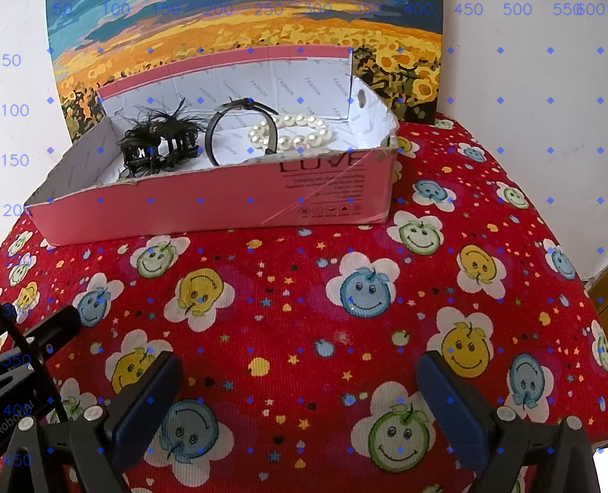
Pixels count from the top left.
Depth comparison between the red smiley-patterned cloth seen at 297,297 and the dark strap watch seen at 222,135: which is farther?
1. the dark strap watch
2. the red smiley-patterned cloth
1. the dark strap watch
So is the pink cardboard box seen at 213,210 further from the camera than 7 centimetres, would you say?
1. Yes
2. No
1. Yes
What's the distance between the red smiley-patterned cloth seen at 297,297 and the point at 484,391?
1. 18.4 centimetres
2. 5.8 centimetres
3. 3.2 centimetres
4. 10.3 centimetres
4. 10.3 centimetres
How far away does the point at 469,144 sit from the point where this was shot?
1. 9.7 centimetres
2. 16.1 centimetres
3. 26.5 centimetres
3. 26.5 centimetres
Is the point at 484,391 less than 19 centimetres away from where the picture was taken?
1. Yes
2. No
1. Yes
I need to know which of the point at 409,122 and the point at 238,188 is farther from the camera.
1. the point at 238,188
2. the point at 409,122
2. the point at 409,122
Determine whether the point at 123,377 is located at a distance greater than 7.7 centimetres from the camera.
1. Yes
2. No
1. Yes
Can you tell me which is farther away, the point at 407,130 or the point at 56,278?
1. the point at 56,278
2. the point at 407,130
2. the point at 407,130
